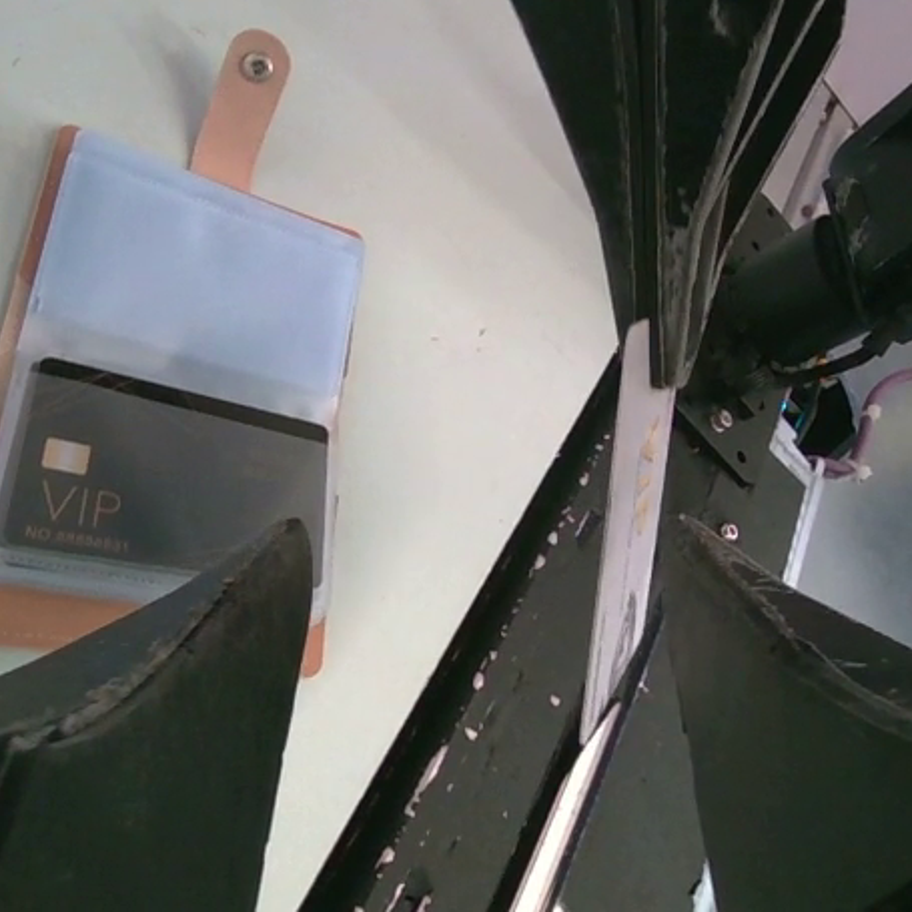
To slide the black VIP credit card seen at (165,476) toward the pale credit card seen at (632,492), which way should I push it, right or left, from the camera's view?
right
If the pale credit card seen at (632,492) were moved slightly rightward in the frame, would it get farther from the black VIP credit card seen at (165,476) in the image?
yes
